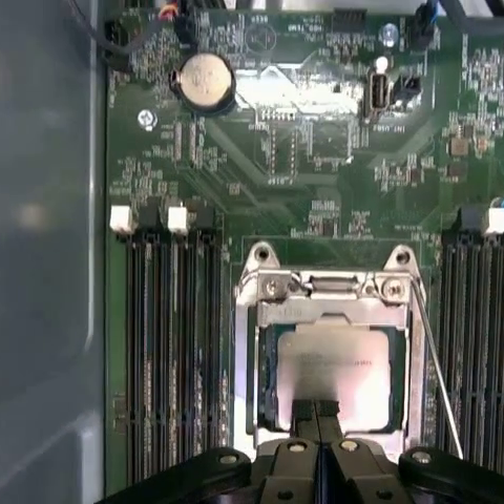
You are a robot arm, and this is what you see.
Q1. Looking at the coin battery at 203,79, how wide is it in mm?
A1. Probably around 25 mm.

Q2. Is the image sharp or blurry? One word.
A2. Blurry

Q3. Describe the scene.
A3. A green circuit board fills most of the view, with a silver processor in a metal socket frame and long dark memory slots on both sides. A black gripper reaches in from the bottom, its tips over the processor. A plain grey surface runs along the left side.

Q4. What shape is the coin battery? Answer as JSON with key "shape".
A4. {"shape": "round"}

